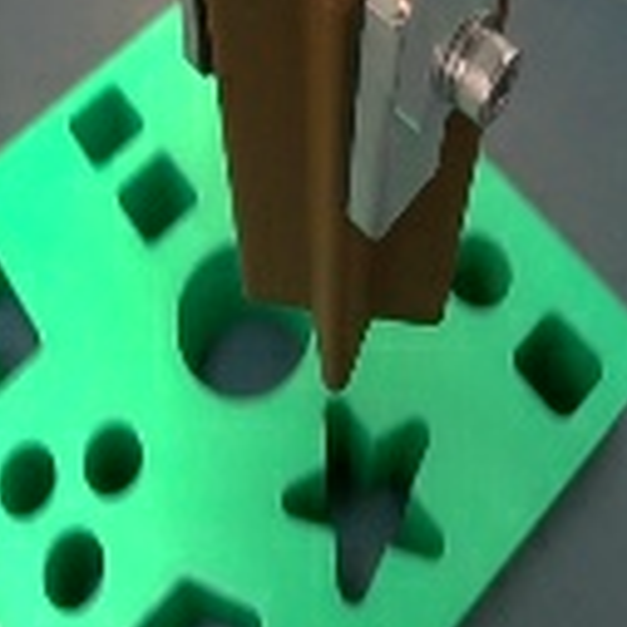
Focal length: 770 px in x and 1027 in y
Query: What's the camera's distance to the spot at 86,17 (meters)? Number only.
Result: 0.421
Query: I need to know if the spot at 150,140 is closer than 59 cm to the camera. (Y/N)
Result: Y
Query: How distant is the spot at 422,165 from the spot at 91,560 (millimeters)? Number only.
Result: 200
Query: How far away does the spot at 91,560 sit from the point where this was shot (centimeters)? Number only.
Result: 28.3
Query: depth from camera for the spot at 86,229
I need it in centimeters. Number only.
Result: 31.2
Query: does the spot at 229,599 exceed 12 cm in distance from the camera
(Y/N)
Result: Y
